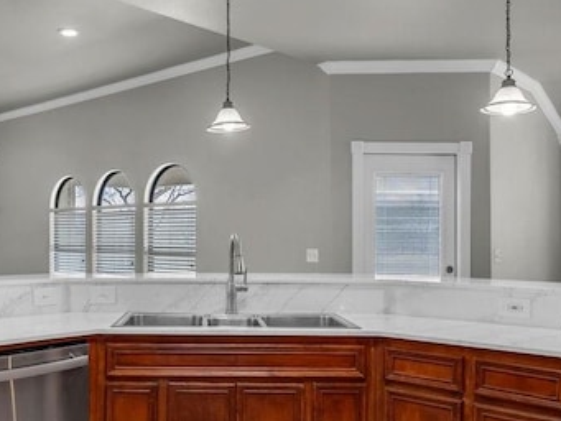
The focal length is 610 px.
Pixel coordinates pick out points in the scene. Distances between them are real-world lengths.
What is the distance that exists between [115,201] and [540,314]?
16.1ft

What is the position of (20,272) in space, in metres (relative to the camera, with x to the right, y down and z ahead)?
(-3.37, 0.79, 7.55)

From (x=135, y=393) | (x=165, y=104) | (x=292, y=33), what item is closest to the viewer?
(x=135, y=393)

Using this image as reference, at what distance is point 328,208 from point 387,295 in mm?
1898

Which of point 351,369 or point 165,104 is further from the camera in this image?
point 165,104

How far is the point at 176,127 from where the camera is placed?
5894 mm

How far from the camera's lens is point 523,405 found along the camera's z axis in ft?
7.47

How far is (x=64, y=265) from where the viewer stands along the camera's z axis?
284 inches

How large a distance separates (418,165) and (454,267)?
2.83ft

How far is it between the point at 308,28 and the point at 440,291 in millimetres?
2075

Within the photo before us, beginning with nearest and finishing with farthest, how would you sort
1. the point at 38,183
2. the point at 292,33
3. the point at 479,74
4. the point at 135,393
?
1. the point at 135,393
2. the point at 292,33
3. the point at 479,74
4. the point at 38,183

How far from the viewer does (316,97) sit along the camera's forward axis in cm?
509

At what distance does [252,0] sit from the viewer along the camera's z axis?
3702 mm

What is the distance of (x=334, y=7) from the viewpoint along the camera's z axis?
387 cm

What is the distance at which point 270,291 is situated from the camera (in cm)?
321

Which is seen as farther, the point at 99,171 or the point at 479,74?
the point at 99,171

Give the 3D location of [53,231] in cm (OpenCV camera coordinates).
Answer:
(-278, 25, 722)

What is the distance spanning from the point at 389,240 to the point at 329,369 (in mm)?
2607

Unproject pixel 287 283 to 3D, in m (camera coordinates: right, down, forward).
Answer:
(0.03, 0.39, 3.22)

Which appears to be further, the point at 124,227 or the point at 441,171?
the point at 124,227

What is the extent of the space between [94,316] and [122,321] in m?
0.22

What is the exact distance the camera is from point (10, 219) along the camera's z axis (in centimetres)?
769

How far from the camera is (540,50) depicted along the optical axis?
16.3 ft
